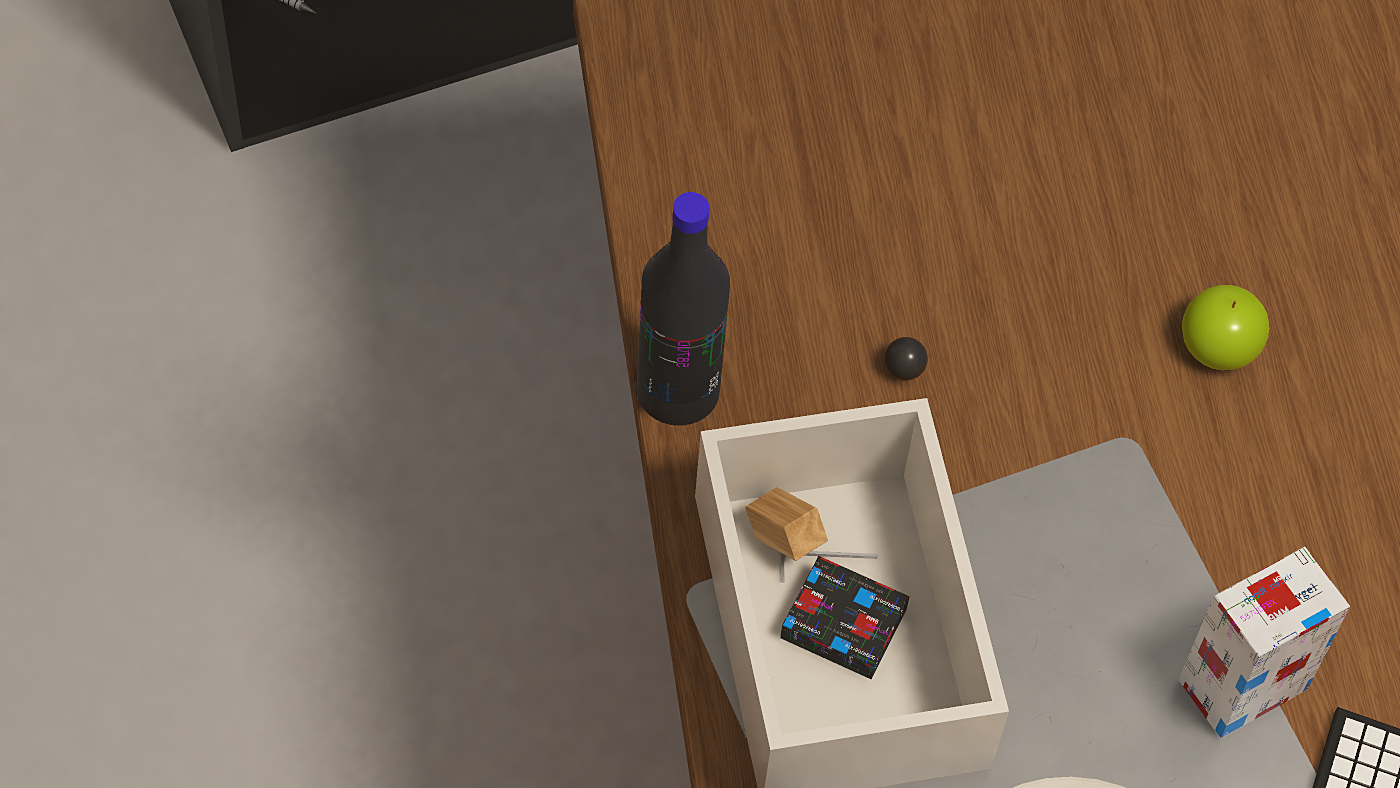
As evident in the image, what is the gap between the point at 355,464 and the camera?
3.48 metres

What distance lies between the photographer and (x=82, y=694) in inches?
130.90

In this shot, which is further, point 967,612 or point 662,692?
point 662,692

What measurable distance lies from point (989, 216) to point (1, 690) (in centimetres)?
121.5

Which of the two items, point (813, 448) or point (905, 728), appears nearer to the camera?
point (905, 728)

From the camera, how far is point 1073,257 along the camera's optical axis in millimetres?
2885

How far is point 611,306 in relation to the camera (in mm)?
3598

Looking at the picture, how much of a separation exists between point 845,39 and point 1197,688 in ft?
2.48

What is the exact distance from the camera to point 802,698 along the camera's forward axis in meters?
2.64

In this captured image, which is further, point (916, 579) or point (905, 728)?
point (916, 579)

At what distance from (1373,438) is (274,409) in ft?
4.30

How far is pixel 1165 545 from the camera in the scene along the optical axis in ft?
8.97

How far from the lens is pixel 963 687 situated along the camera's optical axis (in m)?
2.63

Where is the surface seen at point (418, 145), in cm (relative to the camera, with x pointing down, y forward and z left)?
(-29.9, 370.0, 33.9)

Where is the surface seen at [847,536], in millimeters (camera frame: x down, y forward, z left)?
(126, 2723, -131)

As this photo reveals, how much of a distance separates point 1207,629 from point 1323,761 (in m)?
0.17

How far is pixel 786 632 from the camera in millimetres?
2655
